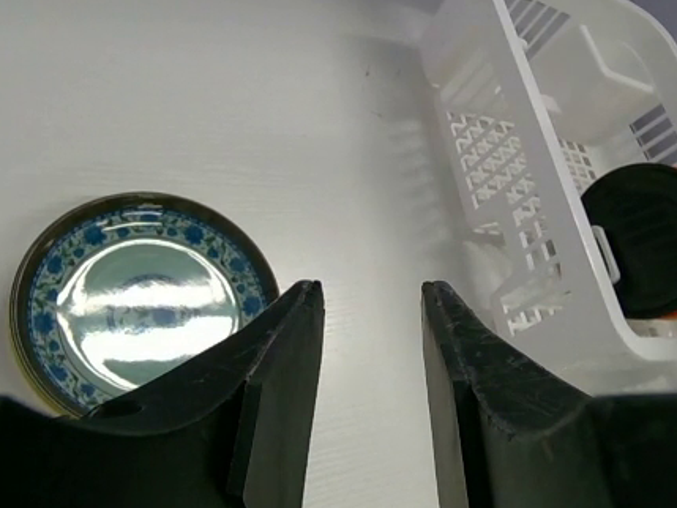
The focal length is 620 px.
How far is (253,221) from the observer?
46.6 centimetres

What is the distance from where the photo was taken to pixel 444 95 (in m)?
0.606

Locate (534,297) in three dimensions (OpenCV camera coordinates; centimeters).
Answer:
(15.5, 3.4, 47.9)

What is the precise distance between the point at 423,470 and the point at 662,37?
558 mm

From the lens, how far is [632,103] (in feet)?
2.232

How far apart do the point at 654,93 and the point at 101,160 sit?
59.0 centimetres

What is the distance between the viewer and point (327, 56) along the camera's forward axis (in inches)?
23.07

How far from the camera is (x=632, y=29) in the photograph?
2.206ft

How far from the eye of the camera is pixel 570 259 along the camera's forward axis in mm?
423

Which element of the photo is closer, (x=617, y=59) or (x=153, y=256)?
(x=153, y=256)

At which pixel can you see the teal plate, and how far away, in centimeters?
[145,297], 39.3 centimeters

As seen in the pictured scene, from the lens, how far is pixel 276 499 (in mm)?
101

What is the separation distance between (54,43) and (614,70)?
1.857ft

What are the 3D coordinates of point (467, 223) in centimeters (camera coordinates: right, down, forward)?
(12.3, -2.9, 57.6)

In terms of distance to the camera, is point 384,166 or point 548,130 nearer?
point 548,130

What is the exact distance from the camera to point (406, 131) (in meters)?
0.591

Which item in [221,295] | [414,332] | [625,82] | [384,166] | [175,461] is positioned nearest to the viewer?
[175,461]

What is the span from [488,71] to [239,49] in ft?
0.779
